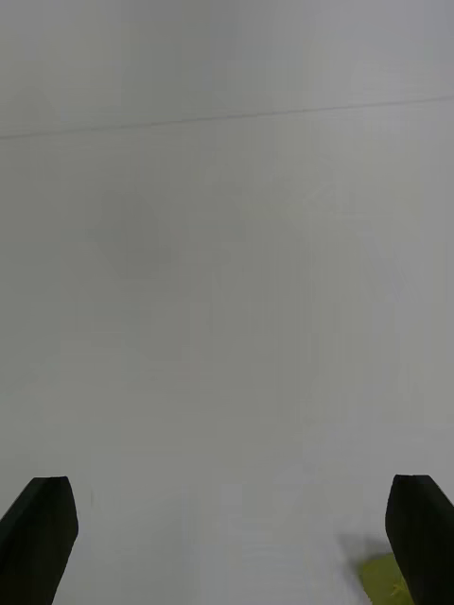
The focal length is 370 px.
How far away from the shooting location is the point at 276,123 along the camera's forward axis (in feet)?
0.920

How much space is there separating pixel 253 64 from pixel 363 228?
0.153 metres

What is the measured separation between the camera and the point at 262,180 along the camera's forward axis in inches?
10.88

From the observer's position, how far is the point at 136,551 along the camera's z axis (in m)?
0.252

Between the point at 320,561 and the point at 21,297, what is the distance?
0.280m

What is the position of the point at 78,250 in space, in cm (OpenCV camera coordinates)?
(-10.5, -3.9, 27.2)

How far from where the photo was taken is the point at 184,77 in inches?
11.20

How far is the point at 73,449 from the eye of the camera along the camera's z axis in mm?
259

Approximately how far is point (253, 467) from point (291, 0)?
35.6 cm

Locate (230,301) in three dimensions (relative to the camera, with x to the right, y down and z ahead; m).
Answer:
(0.006, -0.002, 0.268)

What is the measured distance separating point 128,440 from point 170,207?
0.559 ft

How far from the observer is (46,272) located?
271mm

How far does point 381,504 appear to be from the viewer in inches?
9.99

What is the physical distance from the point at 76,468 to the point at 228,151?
0.254 meters

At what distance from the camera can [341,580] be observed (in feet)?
0.817

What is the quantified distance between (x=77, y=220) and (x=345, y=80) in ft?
0.757

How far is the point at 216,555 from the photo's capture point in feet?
0.825

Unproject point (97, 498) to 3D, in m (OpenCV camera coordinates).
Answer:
(-0.086, 0.135, 0.256)
